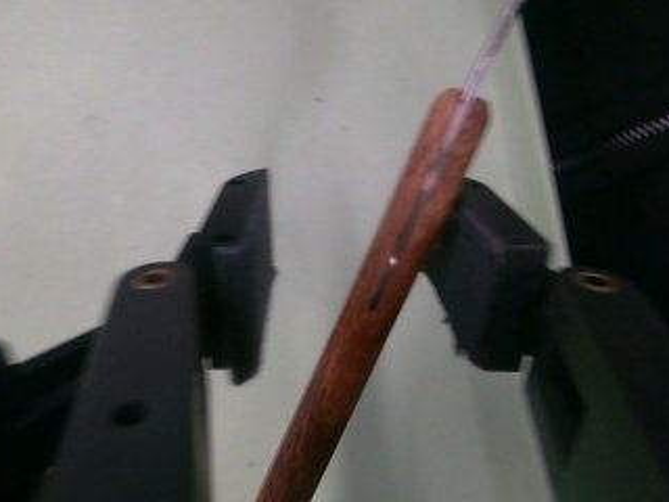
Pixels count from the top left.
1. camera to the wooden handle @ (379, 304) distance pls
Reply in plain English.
3.1 in, roughly.
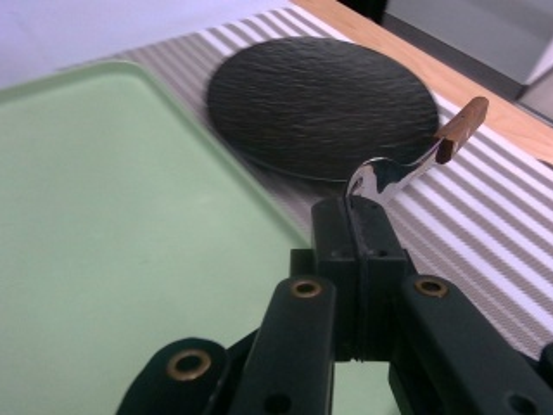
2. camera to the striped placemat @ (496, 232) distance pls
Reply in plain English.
10.5 in, roughly.
